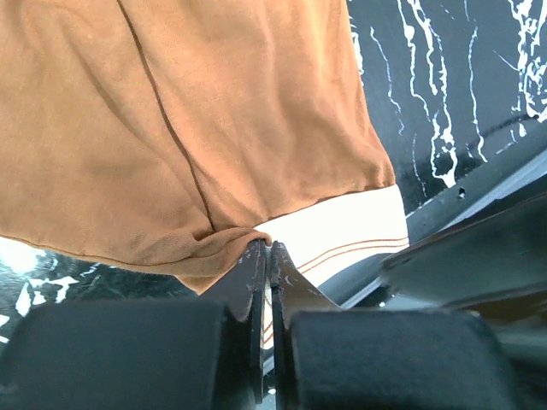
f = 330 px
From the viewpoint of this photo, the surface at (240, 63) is 5 in away.
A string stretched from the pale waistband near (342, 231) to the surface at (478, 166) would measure 6 in.
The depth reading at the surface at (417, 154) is 8 in.
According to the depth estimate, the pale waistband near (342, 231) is 7 in from the camera.
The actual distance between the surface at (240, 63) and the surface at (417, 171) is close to 5 in.
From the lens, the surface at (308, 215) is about 6 in away.
